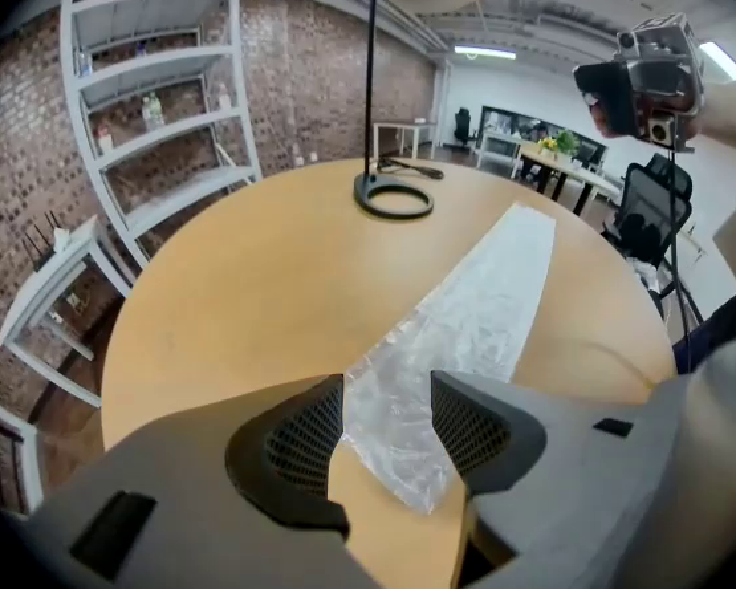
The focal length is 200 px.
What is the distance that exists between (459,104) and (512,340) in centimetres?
654.3

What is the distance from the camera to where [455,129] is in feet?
13.68

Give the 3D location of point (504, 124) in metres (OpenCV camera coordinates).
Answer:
(3.427, -4.292, 3.357)

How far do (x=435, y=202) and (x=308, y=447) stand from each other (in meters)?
0.43

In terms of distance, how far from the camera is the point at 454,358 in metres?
0.17

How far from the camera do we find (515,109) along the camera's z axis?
2989mm

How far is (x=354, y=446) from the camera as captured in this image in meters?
0.13

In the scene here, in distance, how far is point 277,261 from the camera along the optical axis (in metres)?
0.27

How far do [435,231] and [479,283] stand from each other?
4.76 inches

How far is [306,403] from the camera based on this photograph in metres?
0.07

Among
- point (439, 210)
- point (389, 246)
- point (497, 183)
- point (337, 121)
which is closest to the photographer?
point (389, 246)

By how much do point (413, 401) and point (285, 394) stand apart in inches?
4.50

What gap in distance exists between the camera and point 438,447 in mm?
129

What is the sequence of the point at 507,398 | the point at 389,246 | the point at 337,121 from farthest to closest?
the point at 337,121 → the point at 389,246 → the point at 507,398

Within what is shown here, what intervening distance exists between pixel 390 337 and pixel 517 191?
58.6 cm

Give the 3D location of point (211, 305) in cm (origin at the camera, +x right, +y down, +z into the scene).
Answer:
(-19.4, 1.8, 21.9)

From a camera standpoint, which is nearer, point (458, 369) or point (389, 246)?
point (458, 369)

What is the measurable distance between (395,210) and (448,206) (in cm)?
11.8

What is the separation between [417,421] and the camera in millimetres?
143

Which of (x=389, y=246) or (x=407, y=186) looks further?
(x=407, y=186)

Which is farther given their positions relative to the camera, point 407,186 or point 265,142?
point 265,142

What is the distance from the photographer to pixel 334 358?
0.18 metres

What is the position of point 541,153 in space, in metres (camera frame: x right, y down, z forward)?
(1.453, -1.167, 1.086)
